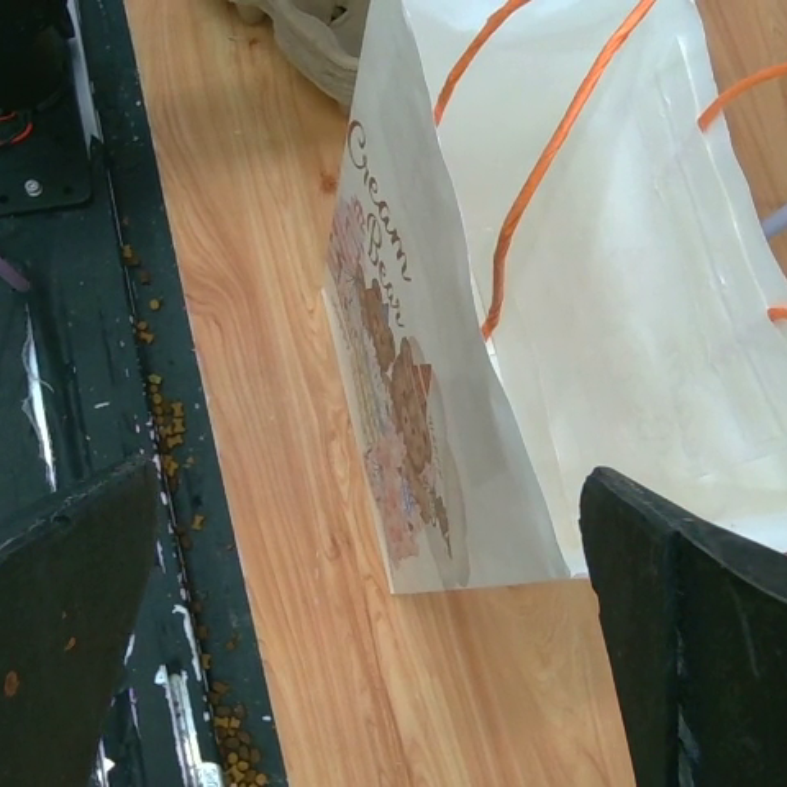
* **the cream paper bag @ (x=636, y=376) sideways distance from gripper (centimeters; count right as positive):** 11.7
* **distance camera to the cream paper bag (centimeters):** 32.6
